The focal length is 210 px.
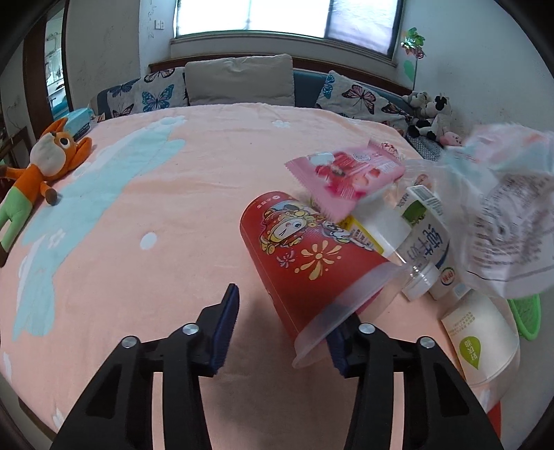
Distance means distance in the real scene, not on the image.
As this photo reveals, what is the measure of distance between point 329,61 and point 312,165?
193.2cm

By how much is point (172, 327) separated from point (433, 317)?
0.782ft

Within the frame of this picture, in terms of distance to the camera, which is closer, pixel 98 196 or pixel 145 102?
pixel 98 196

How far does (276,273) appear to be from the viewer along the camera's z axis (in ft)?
0.398

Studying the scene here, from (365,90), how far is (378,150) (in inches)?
43.56

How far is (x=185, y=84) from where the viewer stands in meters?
0.894

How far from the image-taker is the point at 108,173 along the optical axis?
10.24 inches

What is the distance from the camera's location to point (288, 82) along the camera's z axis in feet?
3.048

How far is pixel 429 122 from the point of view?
0.943m

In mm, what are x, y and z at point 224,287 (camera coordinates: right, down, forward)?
(-42, 42, 168)

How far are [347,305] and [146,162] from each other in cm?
34.3

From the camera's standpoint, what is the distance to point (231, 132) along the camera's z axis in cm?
35.8

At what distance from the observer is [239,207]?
229 millimetres

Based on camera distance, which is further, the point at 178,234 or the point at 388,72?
the point at 388,72

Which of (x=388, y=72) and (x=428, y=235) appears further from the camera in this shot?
(x=388, y=72)

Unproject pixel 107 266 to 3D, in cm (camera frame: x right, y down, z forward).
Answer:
(-16.9, 3.0, 16.3)

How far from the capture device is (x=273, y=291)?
121mm

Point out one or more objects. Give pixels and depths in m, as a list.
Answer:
- toppled red paper cup (305,256): 0.114 m
- peach fleece-covered tabletop (194,194): 0.238 m
- pink snack wrapper (346,173): 0.176 m
